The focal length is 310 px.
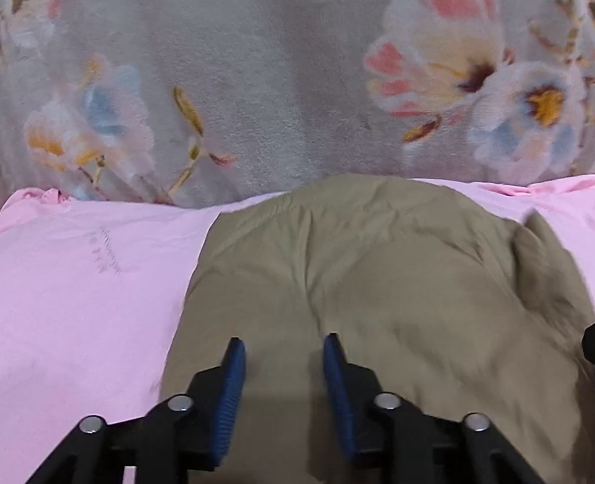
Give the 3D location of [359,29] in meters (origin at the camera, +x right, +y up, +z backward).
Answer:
(0.067, 0.224, -0.260)

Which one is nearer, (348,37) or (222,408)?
(222,408)

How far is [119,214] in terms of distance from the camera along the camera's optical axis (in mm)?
372

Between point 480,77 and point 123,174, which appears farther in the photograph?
point 123,174

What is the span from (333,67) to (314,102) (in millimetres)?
49

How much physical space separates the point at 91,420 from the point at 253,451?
0.186 feet

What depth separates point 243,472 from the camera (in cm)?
8.2

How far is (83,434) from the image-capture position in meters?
0.053

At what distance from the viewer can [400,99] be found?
314mm

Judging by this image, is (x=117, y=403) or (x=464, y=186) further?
(x=464, y=186)

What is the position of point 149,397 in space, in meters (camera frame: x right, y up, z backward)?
(-0.107, -0.111, -0.182)

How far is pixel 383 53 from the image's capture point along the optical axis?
0.277 meters

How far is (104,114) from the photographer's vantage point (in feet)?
1.076

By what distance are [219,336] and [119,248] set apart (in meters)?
0.257

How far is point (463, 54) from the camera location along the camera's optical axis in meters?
0.262

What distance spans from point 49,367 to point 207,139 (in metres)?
0.311

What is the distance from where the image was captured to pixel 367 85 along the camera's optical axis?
30.5 cm
